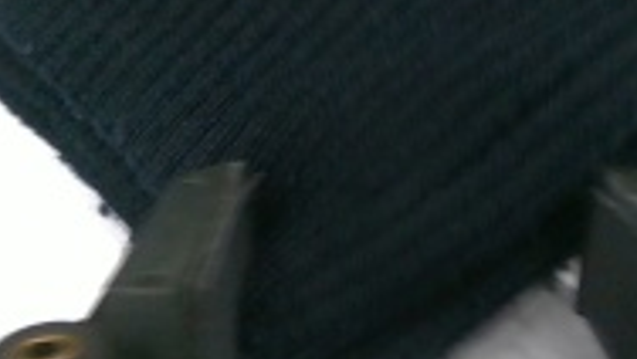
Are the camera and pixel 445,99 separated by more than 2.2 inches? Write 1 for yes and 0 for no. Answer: 1
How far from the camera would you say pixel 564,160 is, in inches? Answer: ~3.9 inches
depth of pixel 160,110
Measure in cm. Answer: ~11.8 centimeters
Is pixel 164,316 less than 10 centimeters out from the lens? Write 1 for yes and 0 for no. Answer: 1
